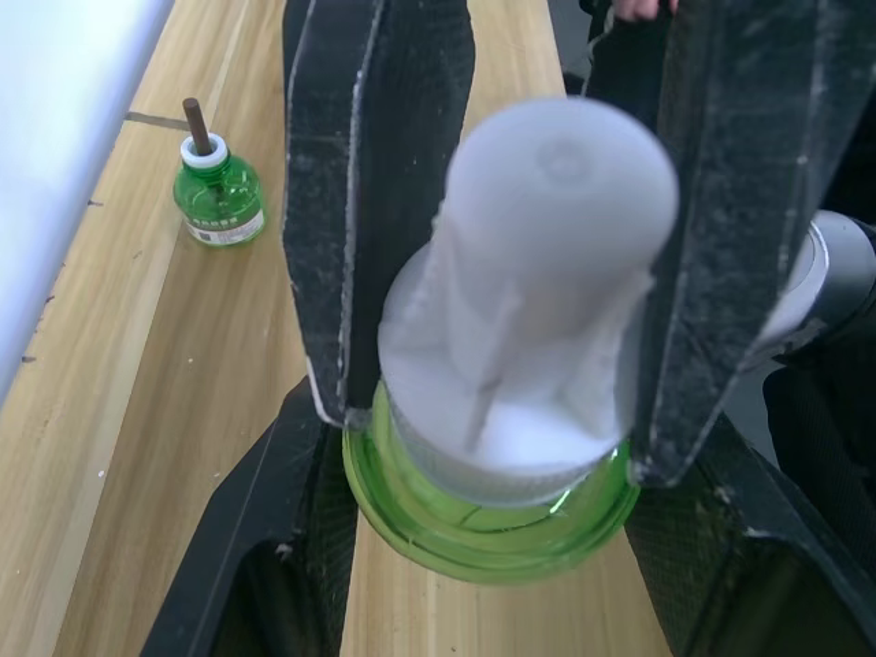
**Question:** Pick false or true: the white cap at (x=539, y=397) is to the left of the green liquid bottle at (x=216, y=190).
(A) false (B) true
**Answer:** (A)

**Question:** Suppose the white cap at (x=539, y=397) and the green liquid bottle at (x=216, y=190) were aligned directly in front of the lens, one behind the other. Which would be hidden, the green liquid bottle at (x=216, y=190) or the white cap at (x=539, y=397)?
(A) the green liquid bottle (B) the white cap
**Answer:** (A)

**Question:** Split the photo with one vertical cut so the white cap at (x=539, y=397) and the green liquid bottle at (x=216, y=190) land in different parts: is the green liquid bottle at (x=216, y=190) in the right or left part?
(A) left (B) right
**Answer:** (A)

